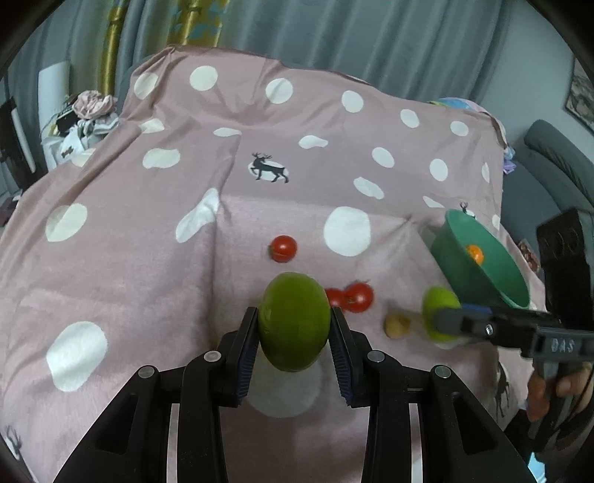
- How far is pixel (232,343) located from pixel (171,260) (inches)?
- 5.9 inches.
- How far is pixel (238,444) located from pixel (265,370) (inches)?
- 2.5 inches.
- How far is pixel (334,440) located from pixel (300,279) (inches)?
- 5.2 inches.
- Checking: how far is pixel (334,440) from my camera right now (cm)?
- 12.9 centimetres.
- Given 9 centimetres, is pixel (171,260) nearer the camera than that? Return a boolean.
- False
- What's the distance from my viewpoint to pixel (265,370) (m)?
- 0.159 metres.
